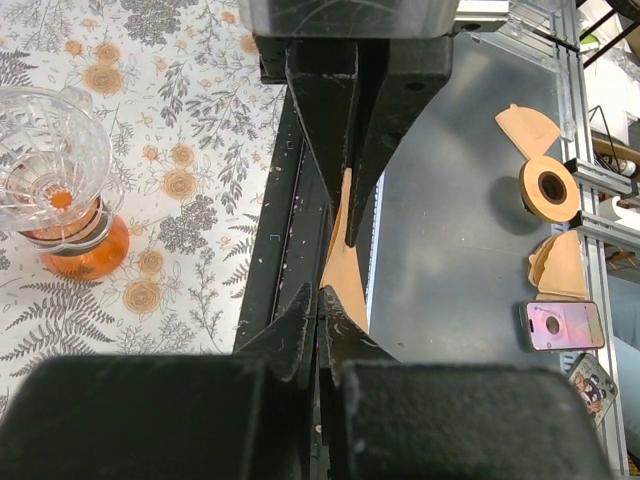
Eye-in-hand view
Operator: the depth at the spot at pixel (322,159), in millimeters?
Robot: The camera is 166 mm from the spot at pixel (322,159).
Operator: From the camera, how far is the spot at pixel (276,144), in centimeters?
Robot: Maybe 56 cm.
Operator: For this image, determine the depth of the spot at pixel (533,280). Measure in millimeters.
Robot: About 632 mm from the camera.
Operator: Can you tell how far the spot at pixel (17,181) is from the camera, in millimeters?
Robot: Maybe 298 mm.
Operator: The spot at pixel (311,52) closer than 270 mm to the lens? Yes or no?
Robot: yes
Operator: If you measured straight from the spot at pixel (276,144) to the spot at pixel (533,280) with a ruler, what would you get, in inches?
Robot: Approximately 18 in.
